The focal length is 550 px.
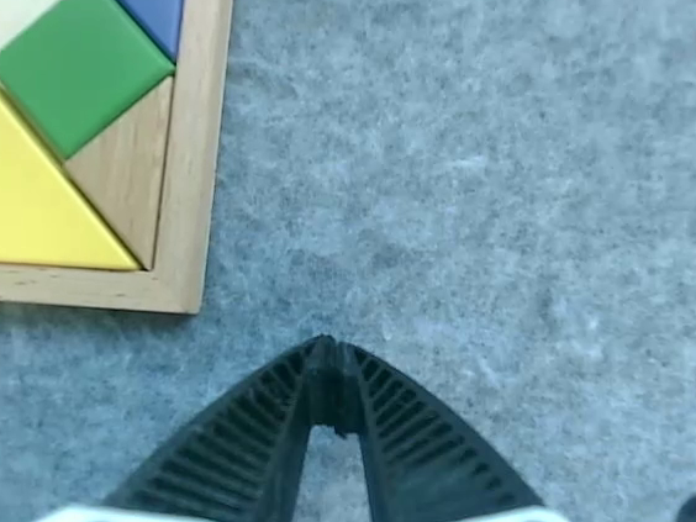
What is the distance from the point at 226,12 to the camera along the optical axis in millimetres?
144

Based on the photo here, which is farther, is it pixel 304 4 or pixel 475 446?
pixel 304 4

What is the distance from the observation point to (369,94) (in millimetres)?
143

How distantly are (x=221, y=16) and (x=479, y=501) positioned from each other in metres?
0.125

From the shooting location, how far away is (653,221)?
133 mm

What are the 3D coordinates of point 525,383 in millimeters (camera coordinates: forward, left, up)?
(132, -42, -29)

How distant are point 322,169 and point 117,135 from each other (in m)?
0.050

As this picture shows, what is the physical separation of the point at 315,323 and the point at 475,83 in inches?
2.89

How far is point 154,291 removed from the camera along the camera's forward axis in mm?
134

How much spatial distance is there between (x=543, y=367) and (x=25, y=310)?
0.128 metres

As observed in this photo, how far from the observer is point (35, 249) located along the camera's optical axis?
13.6 cm

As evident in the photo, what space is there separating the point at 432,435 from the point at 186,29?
0.369 ft

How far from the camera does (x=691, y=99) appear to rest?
135 millimetres

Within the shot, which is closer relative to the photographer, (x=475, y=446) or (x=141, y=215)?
(x=475, y=446)

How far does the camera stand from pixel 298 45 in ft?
0.479

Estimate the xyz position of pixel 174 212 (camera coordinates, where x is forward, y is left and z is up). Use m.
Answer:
(0.135, 0.042, 0.012)

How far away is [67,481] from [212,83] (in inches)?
4.04

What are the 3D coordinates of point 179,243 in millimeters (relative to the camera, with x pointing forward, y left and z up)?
(135, 40, 4)

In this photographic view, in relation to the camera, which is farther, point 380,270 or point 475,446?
point 380,270

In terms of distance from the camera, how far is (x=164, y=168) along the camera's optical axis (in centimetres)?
13.7

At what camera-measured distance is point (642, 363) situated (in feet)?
0.427
